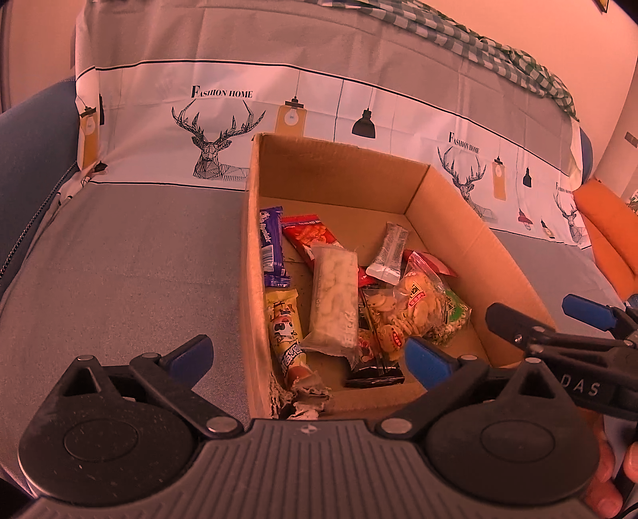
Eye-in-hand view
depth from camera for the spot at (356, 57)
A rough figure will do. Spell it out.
fifty-two centimetres

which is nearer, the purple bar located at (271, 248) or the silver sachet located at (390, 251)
the purple bar

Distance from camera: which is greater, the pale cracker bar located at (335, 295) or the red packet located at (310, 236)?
the red packet

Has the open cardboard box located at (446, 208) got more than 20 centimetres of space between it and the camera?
yes

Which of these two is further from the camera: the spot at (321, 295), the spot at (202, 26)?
the spot at (202, 26)

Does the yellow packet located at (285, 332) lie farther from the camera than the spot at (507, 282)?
no

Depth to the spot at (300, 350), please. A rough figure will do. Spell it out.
twenty-four centimetres

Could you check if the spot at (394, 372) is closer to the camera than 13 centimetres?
no

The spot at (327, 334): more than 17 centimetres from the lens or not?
yes

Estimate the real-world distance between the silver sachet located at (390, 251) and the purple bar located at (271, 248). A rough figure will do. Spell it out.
sixteen centimetres

